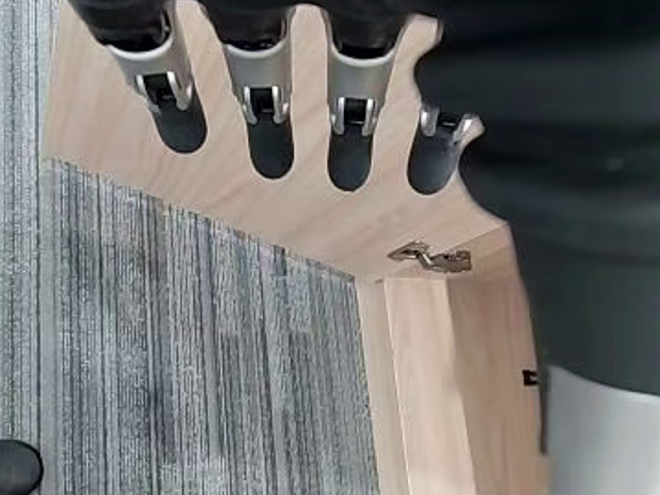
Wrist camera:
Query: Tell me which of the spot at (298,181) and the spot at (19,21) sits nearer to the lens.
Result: the spot at (298,181)
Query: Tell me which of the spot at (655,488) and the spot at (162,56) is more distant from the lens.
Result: the spot at (162,56)
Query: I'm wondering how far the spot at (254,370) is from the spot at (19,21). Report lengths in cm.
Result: 47.3 cm
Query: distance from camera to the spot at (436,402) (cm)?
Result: 72.5 cm
